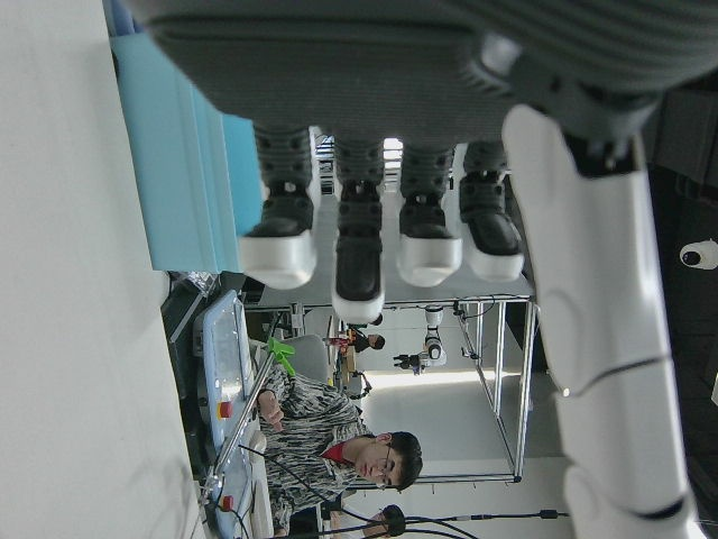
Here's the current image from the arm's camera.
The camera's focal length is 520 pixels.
Operator: Of the spot at (597, 66) and the spot at (578, 432), which sits deeper in the scene? Reply in plain English.
Robot: The spot at (578, 432), by depth.
Operator: depth of the spot at (201, 227)
Reply in plain English.
Robot: 0.696 m from the camera.
Operator: Depth ordering question: the spot at (634, 481) in front of the spot at (215, 504) relative to the camera?
Robot: yes
